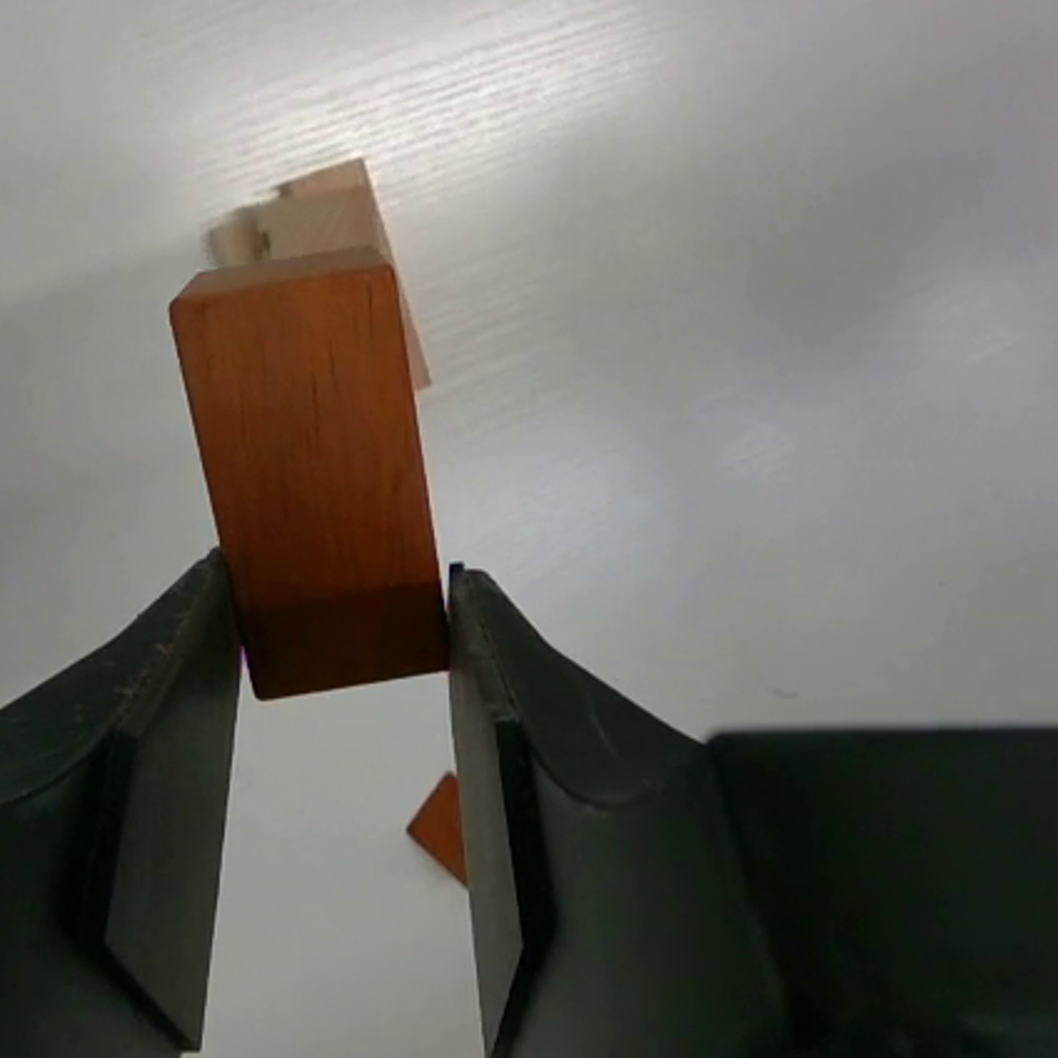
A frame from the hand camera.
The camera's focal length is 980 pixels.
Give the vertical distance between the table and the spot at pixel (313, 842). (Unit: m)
0.000

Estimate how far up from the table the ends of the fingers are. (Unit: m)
0.177

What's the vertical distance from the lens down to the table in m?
0.315

